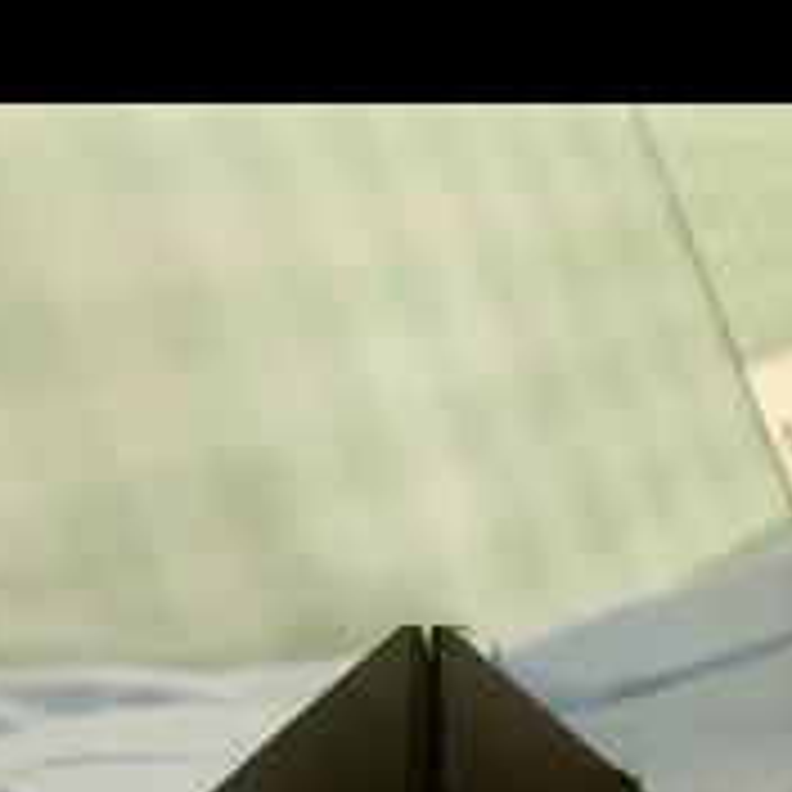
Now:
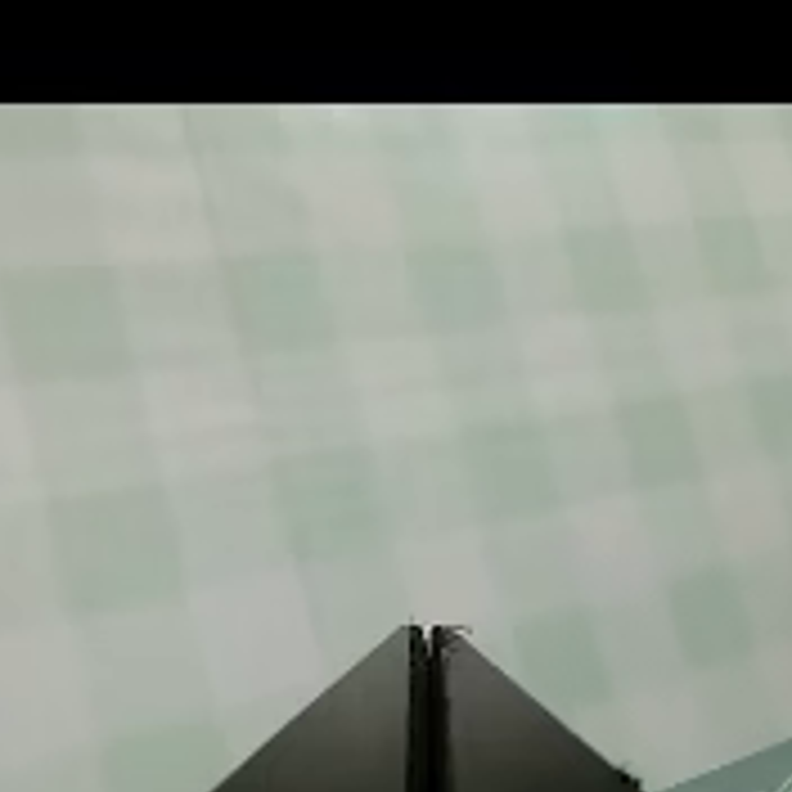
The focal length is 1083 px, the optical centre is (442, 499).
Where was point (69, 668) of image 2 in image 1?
out of view
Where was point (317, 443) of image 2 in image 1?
out of view
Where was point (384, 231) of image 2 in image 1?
out of view
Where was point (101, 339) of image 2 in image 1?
out of view
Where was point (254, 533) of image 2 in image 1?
out of view
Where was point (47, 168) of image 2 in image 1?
out of view
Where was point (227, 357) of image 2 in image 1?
out of view
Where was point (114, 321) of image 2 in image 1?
out of view
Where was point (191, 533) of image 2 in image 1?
out of view
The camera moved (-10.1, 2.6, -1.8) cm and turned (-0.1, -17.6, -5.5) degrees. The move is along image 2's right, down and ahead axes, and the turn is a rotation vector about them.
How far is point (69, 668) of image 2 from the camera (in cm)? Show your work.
Match in image 1: out of view, so can't triangulate
Estimated depth ≈ 33.9 cm
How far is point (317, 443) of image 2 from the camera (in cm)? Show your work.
Match in image 1: out of view, so can't triangulate
Estimated depth ≈ 39.4 cm
